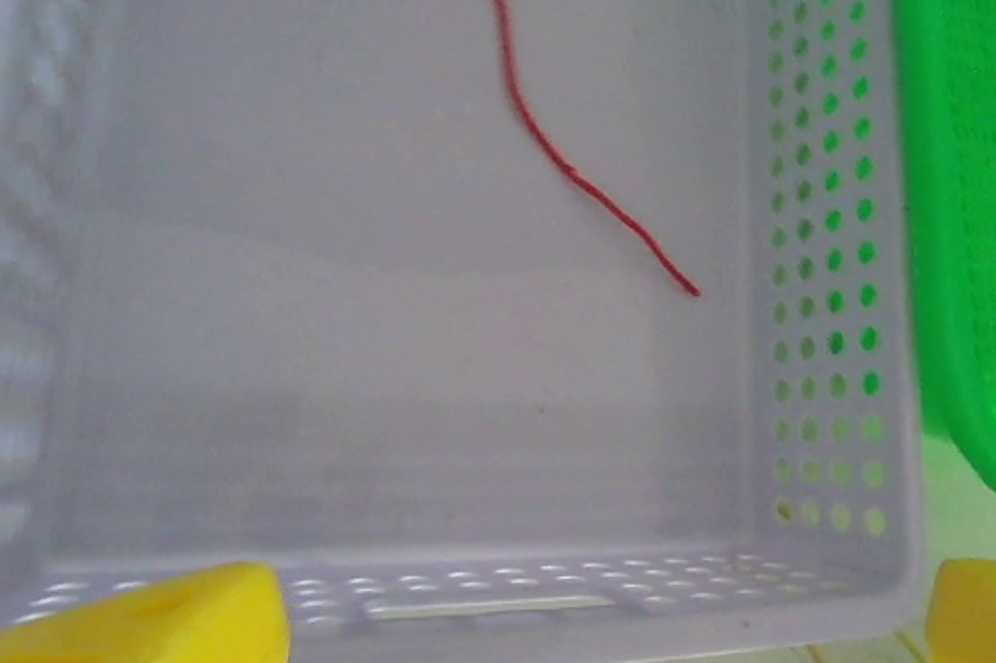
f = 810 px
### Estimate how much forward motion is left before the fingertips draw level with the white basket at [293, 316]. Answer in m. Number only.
0.161

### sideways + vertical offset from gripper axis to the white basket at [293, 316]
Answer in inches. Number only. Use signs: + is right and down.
(-3.9, 1.8)

